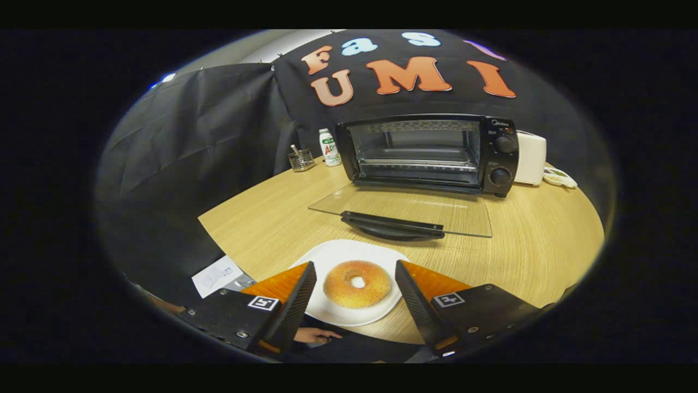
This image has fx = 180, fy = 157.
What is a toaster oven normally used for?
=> It is normally used for toasting, baking or reheating food.
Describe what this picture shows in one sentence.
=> A two-jawed gripper reaches toward a ring-shaped piece of food on a white plate, with an open black toaster oven behind it on a wooden table and colourful letters on a dark backdrop.
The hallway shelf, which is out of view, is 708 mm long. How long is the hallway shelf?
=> The hallway shelf is 708 mm long.
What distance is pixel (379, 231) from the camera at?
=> about 23.0 centimetres
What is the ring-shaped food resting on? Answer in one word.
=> Plate
